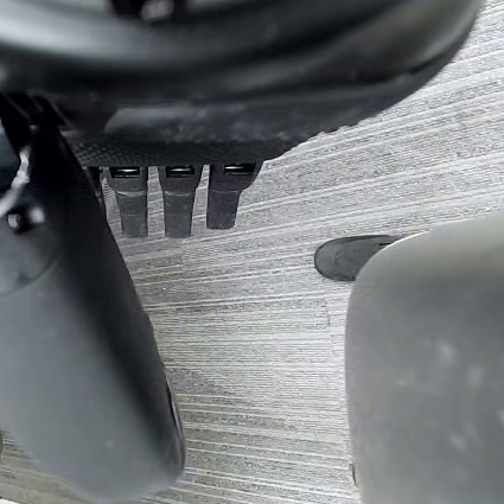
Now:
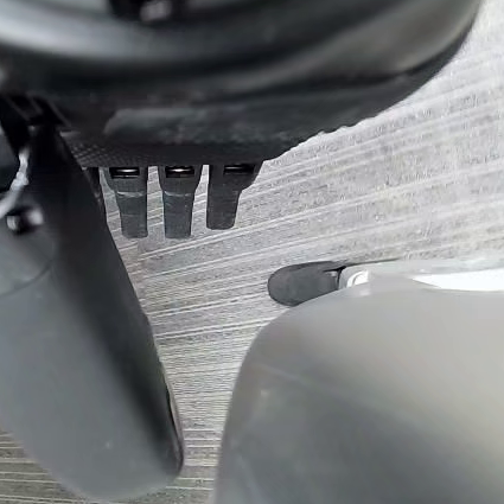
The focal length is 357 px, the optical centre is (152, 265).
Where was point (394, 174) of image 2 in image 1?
[467, 145]
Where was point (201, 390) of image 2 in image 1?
[233, 359]
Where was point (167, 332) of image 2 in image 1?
[202, 300]
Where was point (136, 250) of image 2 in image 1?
hidden
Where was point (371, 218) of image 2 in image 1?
[437, 192]
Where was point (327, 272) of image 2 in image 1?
[382, 245]
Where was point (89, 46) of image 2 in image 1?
on the gripper
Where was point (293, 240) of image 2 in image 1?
[346, 211]
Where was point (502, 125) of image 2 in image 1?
out of view
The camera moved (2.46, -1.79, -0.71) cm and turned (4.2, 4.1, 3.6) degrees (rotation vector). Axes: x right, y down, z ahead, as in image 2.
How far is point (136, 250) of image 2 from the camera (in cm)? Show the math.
Match in image 1: hidden, so can't triangulate
Depth ≈ 68.3 cm
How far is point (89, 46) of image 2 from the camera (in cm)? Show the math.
Match in image 1: it moves with the camera, so can't triangulate
Depth ≈ 4.2 cm
